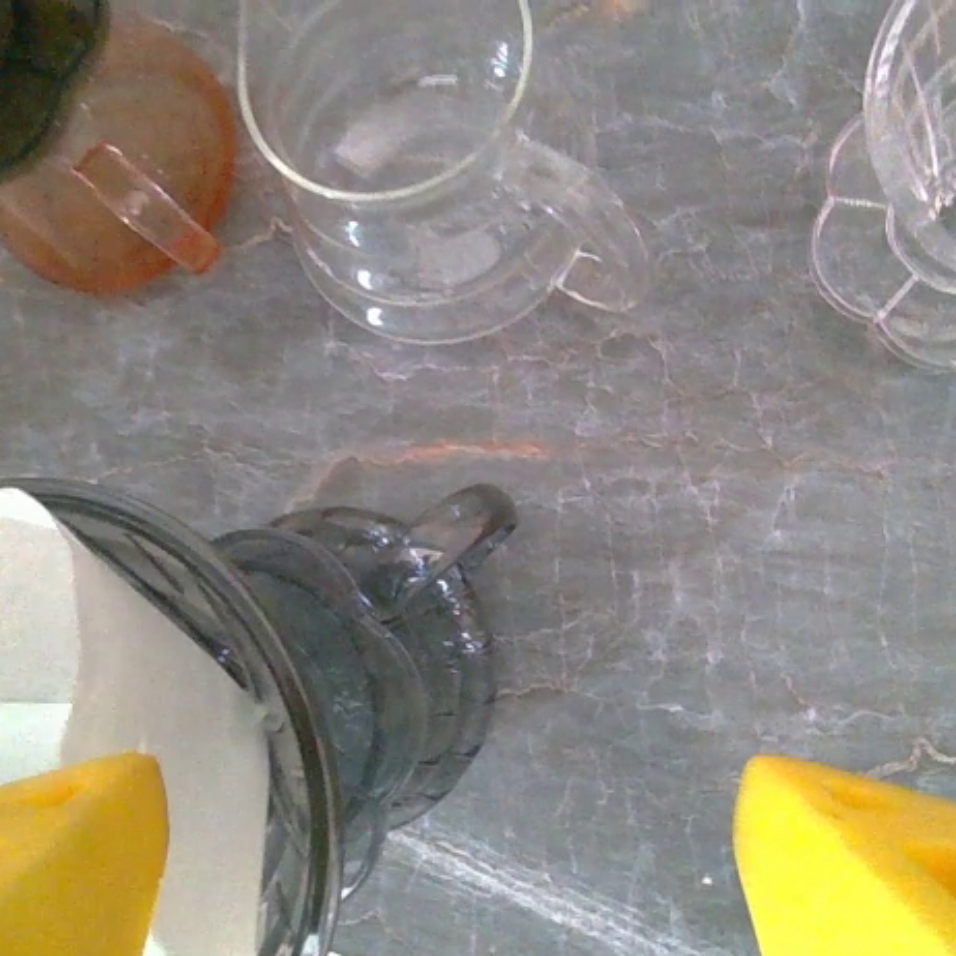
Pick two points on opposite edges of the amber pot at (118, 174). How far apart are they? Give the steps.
Real size ≈ 10.1 cm
Opposite edges: (42, 274), (218, 82)
Size in pixels = √((218 - 42)² + (274 - 82)²) = 260 px
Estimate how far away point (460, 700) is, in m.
0.270
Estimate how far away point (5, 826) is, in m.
0.072
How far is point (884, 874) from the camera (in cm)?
6.5
